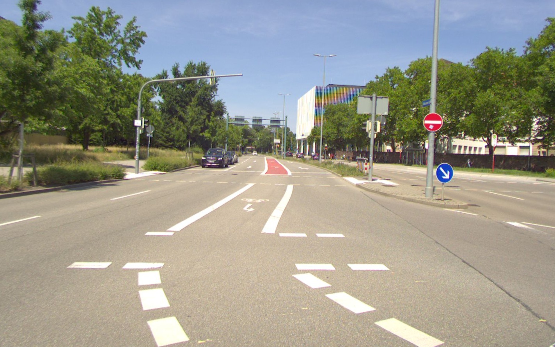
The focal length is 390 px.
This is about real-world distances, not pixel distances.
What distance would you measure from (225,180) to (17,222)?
1242cm

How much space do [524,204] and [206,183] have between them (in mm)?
12022

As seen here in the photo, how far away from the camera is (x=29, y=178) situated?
547 inches

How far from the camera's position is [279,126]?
7040cm

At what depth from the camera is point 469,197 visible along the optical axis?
13.9 meters

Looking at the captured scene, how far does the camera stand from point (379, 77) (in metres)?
79.8

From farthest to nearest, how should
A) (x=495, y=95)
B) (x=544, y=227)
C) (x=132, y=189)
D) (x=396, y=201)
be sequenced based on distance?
(x=495, y=95)
(x=132, y=189)
(x=396, y=201)
(x=544, y=227)

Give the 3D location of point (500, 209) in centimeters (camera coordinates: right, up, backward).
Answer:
(609, -94, -1114)

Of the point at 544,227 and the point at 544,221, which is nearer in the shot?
the point at 544,227

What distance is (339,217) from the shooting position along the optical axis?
906cm

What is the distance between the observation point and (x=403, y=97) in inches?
2586

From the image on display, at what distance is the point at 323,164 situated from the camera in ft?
120

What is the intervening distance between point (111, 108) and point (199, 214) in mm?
29491

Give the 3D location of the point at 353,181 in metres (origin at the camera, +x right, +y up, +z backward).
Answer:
(3.86, -0.38, -20.20)

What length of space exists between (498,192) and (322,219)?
10.6m

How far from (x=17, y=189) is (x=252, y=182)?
31.9 ft

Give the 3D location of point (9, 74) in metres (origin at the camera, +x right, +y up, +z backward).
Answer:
(-8.66, 3.06, -11.80)

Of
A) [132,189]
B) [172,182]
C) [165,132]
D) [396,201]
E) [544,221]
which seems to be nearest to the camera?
[544,221]

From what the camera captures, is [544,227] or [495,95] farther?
[495,95]

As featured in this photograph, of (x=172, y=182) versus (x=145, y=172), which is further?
(x=145, y=172)

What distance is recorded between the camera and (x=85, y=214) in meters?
8.58

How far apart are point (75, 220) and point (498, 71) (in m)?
59.6

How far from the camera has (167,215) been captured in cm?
876
